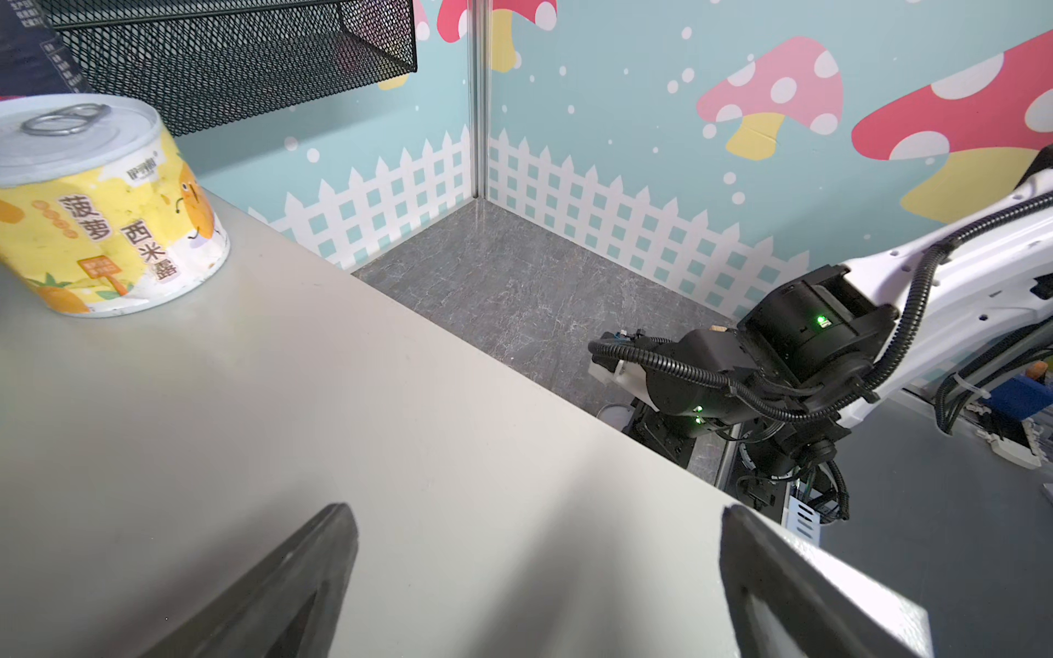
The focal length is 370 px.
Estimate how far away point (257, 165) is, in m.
0.54
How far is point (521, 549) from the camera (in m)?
0.12
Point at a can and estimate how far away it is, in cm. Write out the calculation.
Pixel: (115, 240)
Edge pixels: (114, 96), (114, 315)
Apparent size = 315 − 96 = 219 px
Physical size ≈ 9.4 cm
Depth = focal length × physical size / apparent size = 370 × 9.4 / 219 = 15.9 cm
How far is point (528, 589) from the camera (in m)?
0.11
